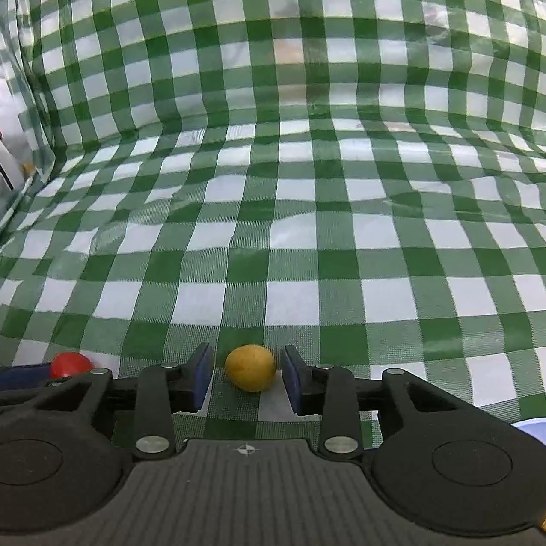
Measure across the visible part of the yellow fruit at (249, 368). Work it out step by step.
Real size ~ 2.6 cm
Edge pixels: (245, 391), (255, 344)
Apparent size = sqrt((255 - 245)**2 + (391 - 344)**2) = 48 px
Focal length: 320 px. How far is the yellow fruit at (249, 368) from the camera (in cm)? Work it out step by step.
Distance = focal length * real size / apparent size = 320 * 2.6 / 48 = 17.3 cm
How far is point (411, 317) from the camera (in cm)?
17.5
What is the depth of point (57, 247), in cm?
25.6
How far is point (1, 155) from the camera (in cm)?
29.5
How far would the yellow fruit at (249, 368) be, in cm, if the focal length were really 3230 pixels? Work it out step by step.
Distance = focal length * real size / apparent size = 3230 * 2.6 / 48 = 175.0 cm
